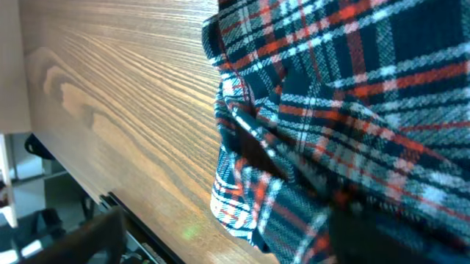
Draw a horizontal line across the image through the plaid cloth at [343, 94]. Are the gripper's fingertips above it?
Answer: no
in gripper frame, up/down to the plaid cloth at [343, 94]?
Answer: up 1.6 inches
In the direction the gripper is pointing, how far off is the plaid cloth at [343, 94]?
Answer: 1.5 inches
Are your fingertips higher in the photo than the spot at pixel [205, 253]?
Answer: yes
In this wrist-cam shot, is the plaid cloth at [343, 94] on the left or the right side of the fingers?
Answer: right
